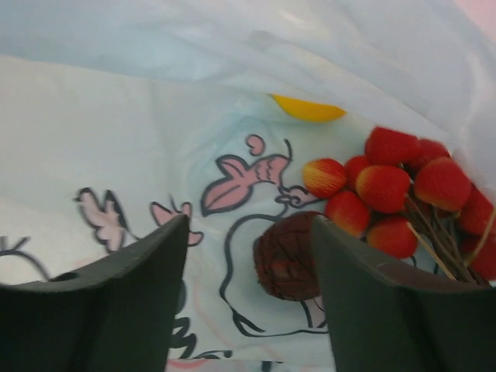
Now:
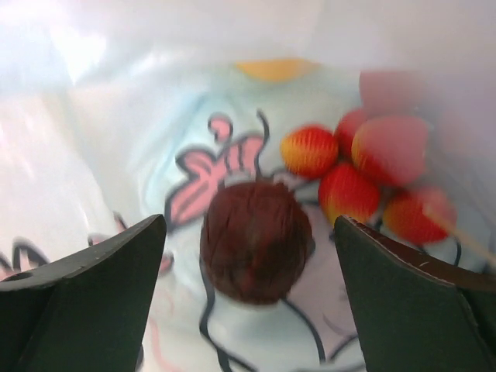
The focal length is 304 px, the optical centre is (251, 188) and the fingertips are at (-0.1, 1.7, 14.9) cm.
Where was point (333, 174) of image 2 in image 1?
[340, 198]
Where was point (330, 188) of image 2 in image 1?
[336, 207]
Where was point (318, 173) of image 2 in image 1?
[328, 195]
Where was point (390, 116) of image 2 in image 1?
[387, 166]
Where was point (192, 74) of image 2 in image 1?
[247, 99]
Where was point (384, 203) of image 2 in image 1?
[371, 224]
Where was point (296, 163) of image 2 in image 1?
[313, 184]
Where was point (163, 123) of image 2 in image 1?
[211, 131]
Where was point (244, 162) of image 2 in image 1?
[270, 175]
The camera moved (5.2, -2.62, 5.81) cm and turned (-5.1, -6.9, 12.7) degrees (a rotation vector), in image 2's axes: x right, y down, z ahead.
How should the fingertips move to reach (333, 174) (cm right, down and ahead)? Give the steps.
Match in image 1: (340, 198)
Lens distortion: small
Corrected for the turn = (340, 198) rotated by (5.1, 6.9, -12.7) degrees = (379, 146)
Parallax in x = 379 − 333 = 46 px
Pixels from centre = 379 − 251 = 128 px
Depth = (focal length × move right − pixels from centre × move ahead) ÷ parallax = (304 × 5.2 − 128 × 5.81) ÷ 46 = (1580.8 − 743.68) ÷ 46 = 837.12 ÷ 46 = 18.2 cm
Right of the camera = (x − centre x) × depth ÷ focal length = (333 − 251) × 18.2 ÷ 304 = 4.9 cm
Down from the camera = (y − centre y) × depth ÷ focal length = (174 − 188) × 18.2 ÷ 304 = -0.8 cm
From the fingertips = (right, down, depth) − fingertips = (4.9, -0.8, 18.2) − (-0.1, 1.7, 14.9) = (5.0, -2.5, 3.3) cm
If I closed now, would that point be between the fingertips? no
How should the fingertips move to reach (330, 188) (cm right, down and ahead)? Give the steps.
Match in image 1: (336, 207)
Lens distortion: small
Corrected for the turn = (336, 207) rotated by (5.1, 6.9, -12.7) degrees = (376, 156)
Parallax in x = 376 − 330 = 46 px
Pixels from centre = 376 − 251 = 125 px
Depth = (focal length × move right − pixels from centre × move ahead) ÷ parallax = (304 × 5.2 − 125 × 5.81) ÷ 46 = (1580.8 − 726.25) ÷ 46 = 854.55 ÷ 46 = 18.6 cm
Right of the camera = (x − centre x) × depth ÷ focal length = (330 − 251) × 18.6 ÷ 304 = 4.8 cm
Down from the camera = (y − centre y) × depth ÷ focal length = (188 − 188) × 18.6 ÷ 304 = 0.0 cm
From the fingertips = (right, down, depth) − fingertips = (4.8, 0.0, 18.6) − (-0.1, 1.7, 14.9) = (4.9, -1.7, 3.7) cm
If I closed now, would that point be between the fingertips? no
